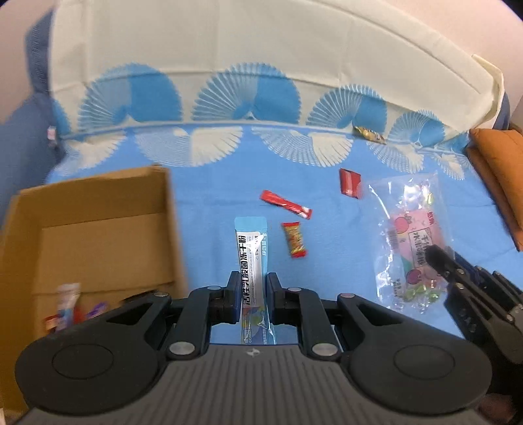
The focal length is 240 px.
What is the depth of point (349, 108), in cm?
59.3
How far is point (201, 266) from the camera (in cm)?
38.4
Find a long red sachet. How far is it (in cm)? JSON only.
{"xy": [285, 203], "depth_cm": 47.1}
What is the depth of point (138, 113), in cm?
49.7
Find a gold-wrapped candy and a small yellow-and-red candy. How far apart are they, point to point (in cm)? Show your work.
Gold-wrapped candy: pixel (369, 134), depth ≈ 62.9 cm
Small yellow-and-red candy: pixel (295, 239), depth ≈ 42.1 cm
Difference across the image ≈ 39.0 cm
Depth difference = 62.9 − 42.1 = 20.8 cm
Total distance = √(difference across the image² + depth difference²) = √(39.0² + 20.8²) = 44.2 cm
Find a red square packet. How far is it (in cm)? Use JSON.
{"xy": [350, 182], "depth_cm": 53.1}
